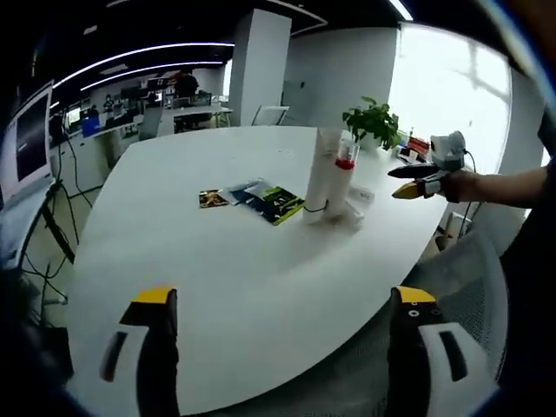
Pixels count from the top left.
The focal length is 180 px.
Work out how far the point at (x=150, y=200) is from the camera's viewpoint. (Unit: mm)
363 millimeters
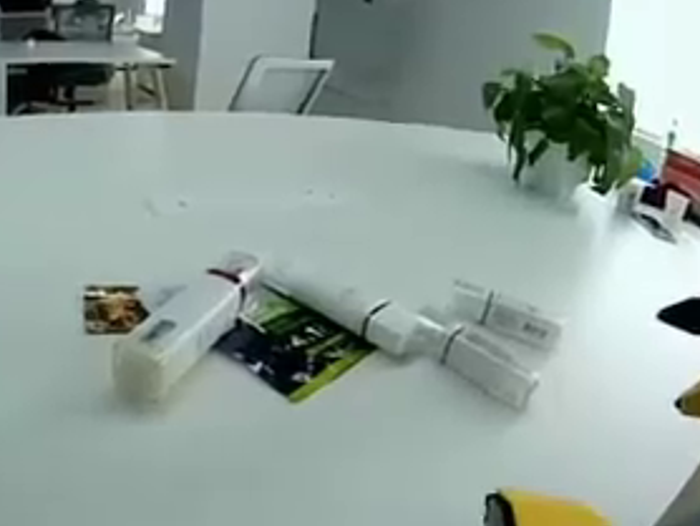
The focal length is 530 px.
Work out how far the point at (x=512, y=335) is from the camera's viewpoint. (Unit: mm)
512 millimeters
